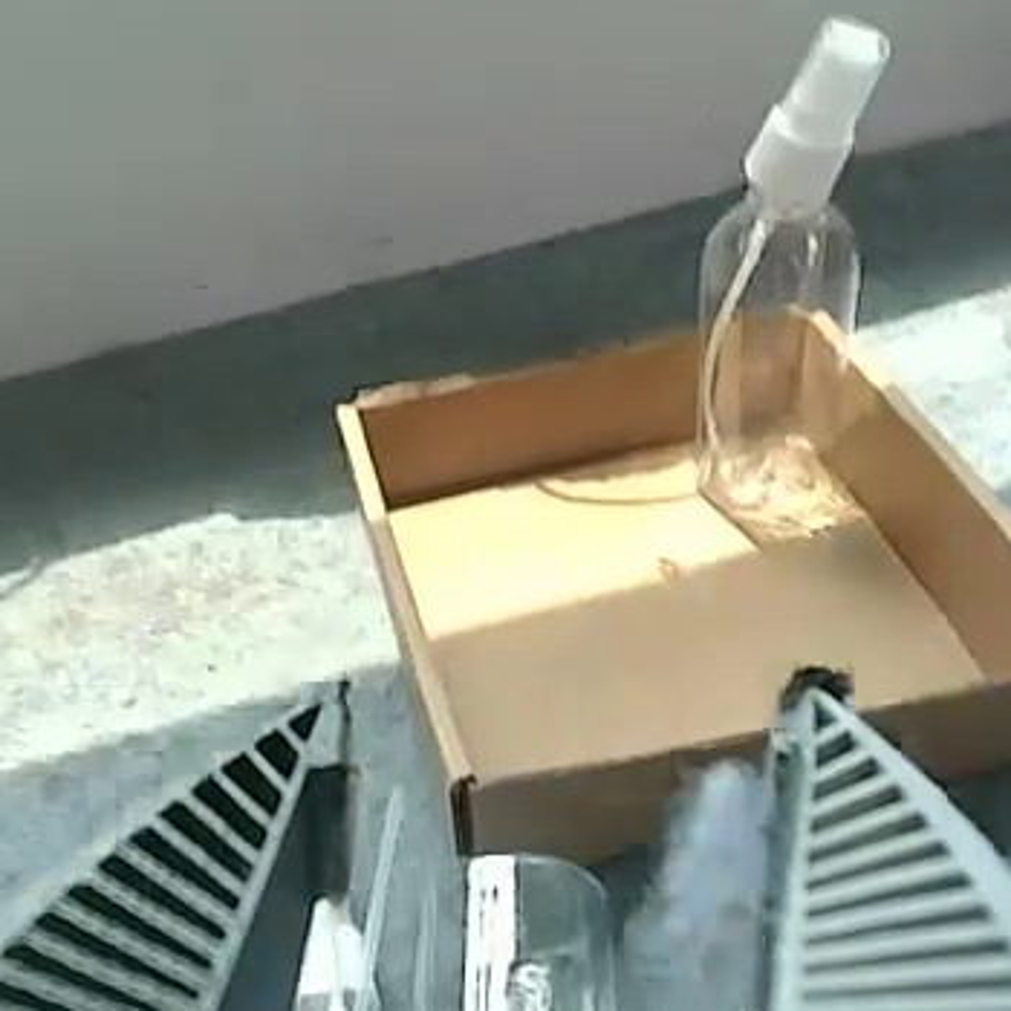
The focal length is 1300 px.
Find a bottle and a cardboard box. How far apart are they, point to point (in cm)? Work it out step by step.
Bottle: at (781, 261), depth ≈ 34.3 cm
Cardboard box: at (602, 636), depth ≈ 35.8 cm
Offset across the image ≈ 11.0 cm
Depth offset = 35.8 - 34.3 = 1.5 cm
Distance = sqrt(offset across the image^2 + depth offset^2) = sqrt(11.0^2 + 1.5^2) = 11.1 cm
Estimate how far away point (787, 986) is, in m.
0.086
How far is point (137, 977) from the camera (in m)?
0.093
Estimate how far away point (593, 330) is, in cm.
47.2
